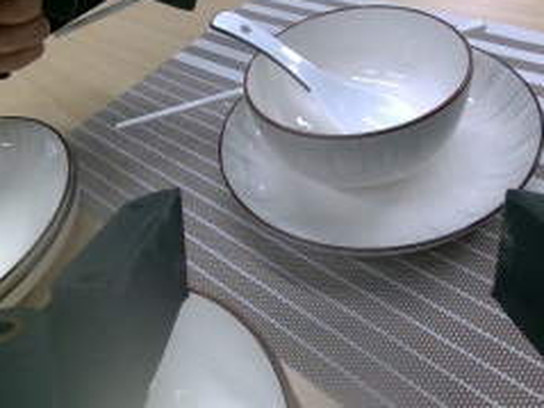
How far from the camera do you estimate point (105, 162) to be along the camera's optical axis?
1.178 feet

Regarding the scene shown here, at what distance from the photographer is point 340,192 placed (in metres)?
0.280

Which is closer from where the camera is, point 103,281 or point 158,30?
point 103,281

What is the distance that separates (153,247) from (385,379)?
165 mm

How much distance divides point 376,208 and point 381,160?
50 mm

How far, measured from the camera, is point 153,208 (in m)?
0.090

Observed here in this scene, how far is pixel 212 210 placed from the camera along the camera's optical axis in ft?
0.999

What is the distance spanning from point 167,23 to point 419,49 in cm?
29.7

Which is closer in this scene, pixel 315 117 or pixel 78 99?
pixel 315 117

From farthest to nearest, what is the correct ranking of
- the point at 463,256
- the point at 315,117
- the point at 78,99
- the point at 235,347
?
1. the point at 78,99
2. the point at 315,117
3. the point at 463,256
4. the point at 235,347

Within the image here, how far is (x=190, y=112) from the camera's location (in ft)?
1.235

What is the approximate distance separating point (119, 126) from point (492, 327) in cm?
28.4

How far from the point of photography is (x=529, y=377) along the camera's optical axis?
0.662 feet

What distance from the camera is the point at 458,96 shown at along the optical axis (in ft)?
0.707

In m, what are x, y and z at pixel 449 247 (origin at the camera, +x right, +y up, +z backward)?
(0.092, -0.022, -0.250)

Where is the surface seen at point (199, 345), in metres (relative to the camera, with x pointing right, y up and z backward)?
(-0.024, -0.047, -0.168)

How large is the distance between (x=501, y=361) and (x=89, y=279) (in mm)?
195

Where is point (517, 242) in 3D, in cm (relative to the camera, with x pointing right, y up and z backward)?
(4.5, -0.7, -8.8)

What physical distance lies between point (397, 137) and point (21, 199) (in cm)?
25.2

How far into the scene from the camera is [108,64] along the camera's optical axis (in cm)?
45.3

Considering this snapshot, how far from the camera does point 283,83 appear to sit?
0.275 m

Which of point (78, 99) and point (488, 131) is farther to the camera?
point (78, 99)

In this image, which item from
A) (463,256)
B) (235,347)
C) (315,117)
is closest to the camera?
(235,347)
